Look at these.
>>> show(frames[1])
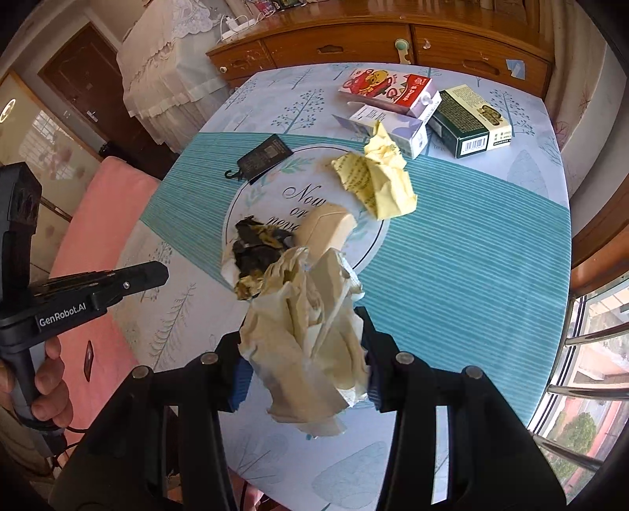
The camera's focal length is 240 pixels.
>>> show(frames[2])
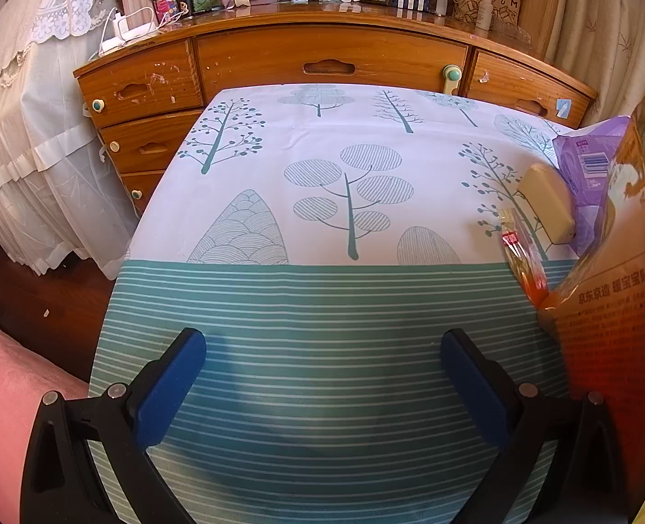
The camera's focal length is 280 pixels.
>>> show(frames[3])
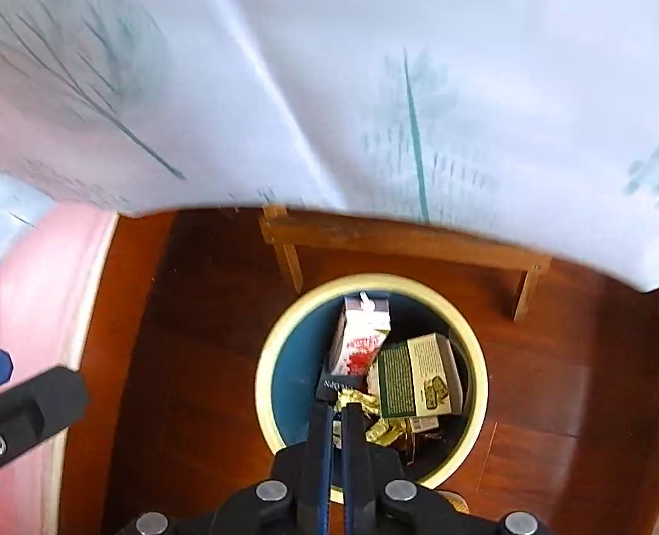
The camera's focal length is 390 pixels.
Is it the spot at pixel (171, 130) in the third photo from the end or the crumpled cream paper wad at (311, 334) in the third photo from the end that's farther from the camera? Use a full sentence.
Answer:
Of the spot at pixel (171, 130) in the third photo from the end and the crumpled cream paper wad at (311, 334) in the third photo from the end, the one with the larger depth is the spot at pixel (171, 130) in the third photo from the end.
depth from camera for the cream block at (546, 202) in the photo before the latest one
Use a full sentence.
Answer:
As far as I can tell, the cream block at (546, 202) in the photo before the latest one is 15 cm from the camera.
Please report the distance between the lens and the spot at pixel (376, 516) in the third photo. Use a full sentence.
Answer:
The estimated depth of the spot at pixel (376, 516) in the third photo from the camera is 7 cm.
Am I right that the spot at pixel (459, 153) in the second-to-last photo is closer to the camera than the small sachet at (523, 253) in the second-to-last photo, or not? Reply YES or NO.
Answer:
NO.
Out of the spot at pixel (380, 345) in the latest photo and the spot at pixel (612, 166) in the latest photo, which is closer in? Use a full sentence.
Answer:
The nearer to the camera, of the spot at pixel (380, 345) in the latest photo and the spot at pixel (612, 166) in the latest photo, is the spot at pixel (612, 166) in the latest photo.
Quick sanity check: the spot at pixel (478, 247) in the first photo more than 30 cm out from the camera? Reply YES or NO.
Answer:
NO.
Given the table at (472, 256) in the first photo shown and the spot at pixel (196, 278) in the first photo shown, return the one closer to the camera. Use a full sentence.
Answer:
Comparing the table at (472, 256) in the first photo shown with the spot at pixel (196, 278) in the first photo shown, the nearer to the camera is the table at (472, 256) in the first photo shown.
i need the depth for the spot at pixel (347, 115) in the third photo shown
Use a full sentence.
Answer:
As far as I can tell, the spot at pixel (347, 115) in the third photo shown is 11 cm from the camera.
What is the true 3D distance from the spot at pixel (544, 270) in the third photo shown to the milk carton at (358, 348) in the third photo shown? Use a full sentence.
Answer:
Between the spot at pixel (544, 270) in the third photo shown and the milk carton at (358, 348) in the third photo shown, the distance is 30 cm.
